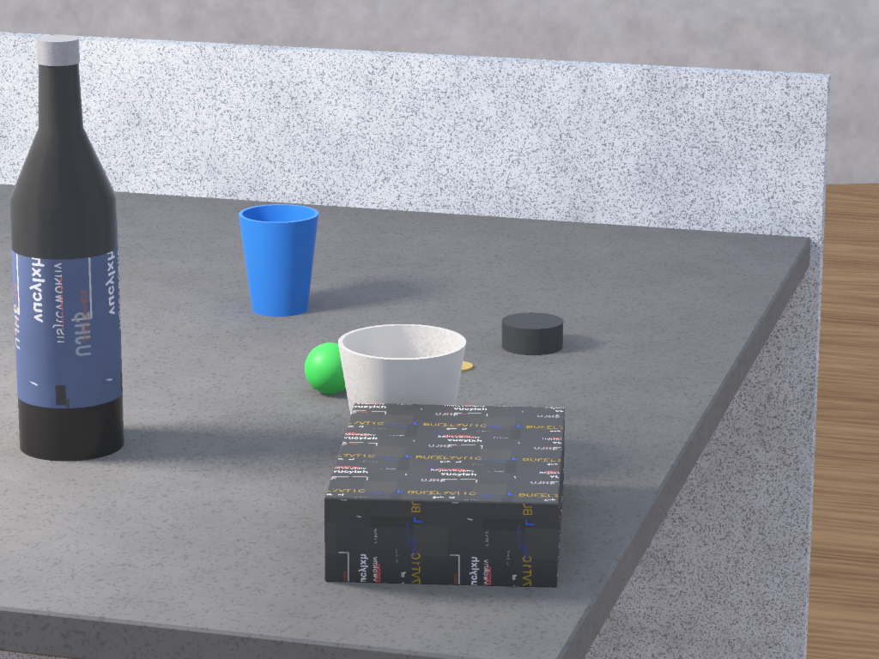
the ball @ (325,369) range from camera = 7.0 ft
sensor-to-box @ (447,496) distance = 5.7 ft
depth at the bottle @ (65,277) = 6.4 ft
the cap @ (532,334) distance from lens = 7.4 ft
the surface at (323,99) compared to the surface at (350,516), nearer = the surface at (350,516)
the surface at (89,323) z-depth = 6.4 ft
the surface at (524,516) camera depth = 5.7 ft
the ball @ (325,369) / the surface at (461,537) distance = 1.3 ft
